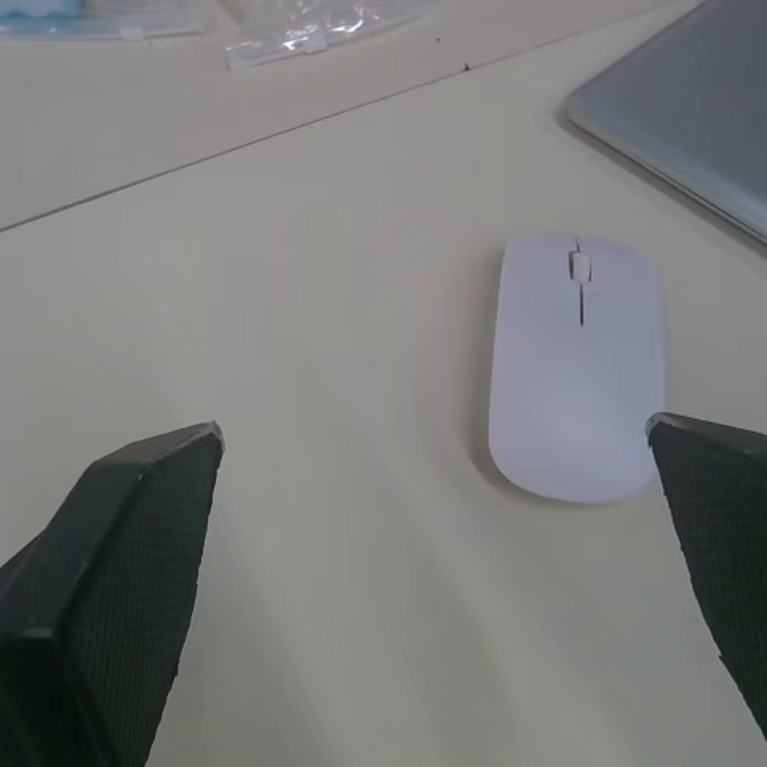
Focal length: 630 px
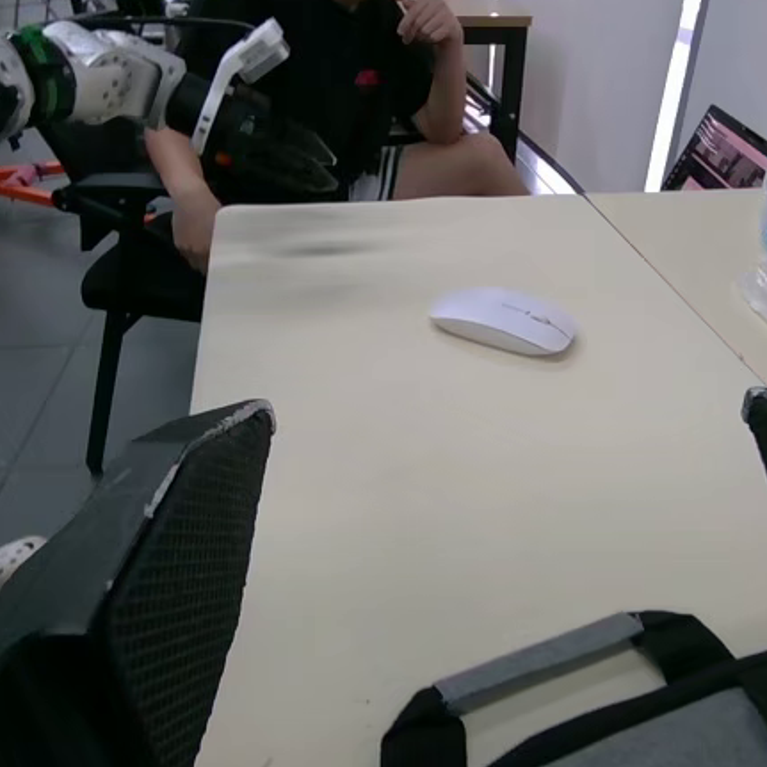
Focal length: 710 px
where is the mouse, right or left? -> right
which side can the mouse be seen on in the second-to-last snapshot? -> right
